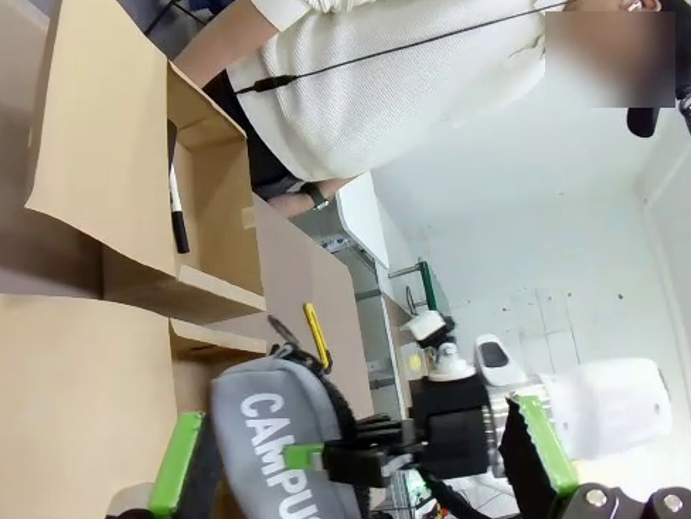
Next: the grey case at (276,464) or pixel (646,274), which is closer to the camera?
A. the grey case at (276,464) B. pixel (646,274)
A
Is pixel (155,288) set back farther from the camera than pixel (500,271)?
A. No B. Yes
A
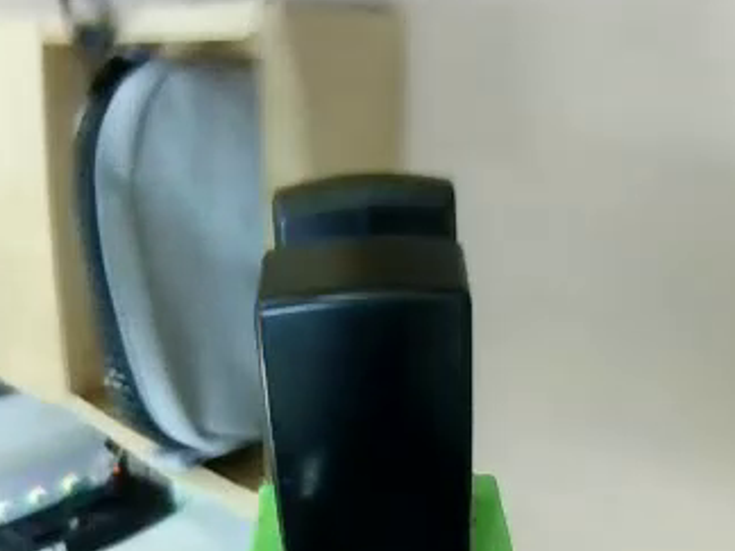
Next: pixel (110,243) or the black stapler at (364,407), which is closer to the camera?
A. the black stapler at (364,407) B. pixel (110,243)
A
Is pixel (602,409) set back farther from the camera than pixel (286,304)?
A. No B. Yes
B
